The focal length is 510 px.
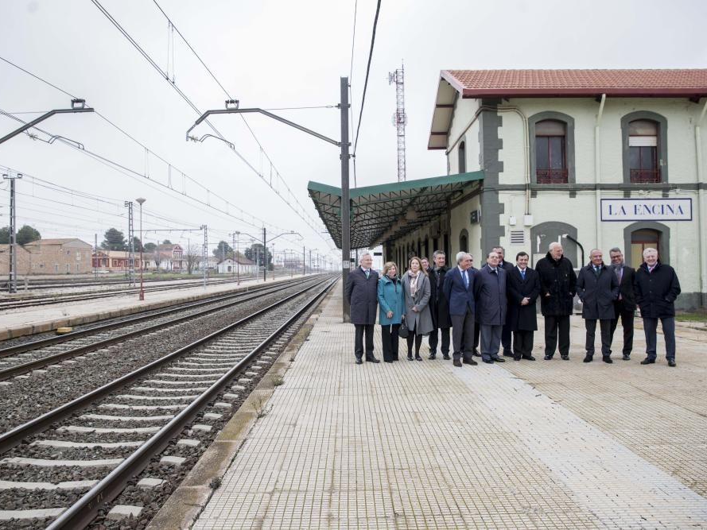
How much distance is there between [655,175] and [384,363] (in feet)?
41.8

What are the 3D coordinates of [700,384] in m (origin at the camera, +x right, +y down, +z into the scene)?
(4.22, 1.45, 6.35)

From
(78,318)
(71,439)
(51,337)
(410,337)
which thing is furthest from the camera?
(78,318)

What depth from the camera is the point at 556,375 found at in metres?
6.95

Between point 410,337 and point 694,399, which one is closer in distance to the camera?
point 694,399

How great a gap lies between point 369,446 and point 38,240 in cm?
8745

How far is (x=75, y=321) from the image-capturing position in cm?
1441

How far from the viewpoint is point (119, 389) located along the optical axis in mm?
6415

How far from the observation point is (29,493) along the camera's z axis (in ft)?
11.5

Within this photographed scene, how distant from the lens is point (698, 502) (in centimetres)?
320

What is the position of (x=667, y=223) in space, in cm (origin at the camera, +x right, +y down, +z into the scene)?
(957, -126, 1586)

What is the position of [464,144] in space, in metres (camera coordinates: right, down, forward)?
(3.98, -4.32, 18.43)

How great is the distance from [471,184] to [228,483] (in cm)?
1439

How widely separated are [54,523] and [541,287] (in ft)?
23.5

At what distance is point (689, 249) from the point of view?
52.0ft

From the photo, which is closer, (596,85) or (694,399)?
(694,399)

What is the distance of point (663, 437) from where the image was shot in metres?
4.38

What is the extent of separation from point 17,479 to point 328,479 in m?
2.32

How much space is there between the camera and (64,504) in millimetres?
3320

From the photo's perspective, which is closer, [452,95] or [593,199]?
[593,199]

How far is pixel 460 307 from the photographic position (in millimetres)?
7838

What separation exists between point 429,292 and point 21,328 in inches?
395

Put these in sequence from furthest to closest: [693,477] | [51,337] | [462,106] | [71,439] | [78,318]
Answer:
1. [462,106]
2. [78,318]
3. [51,337]
4. [71,439]
5. [693,477]
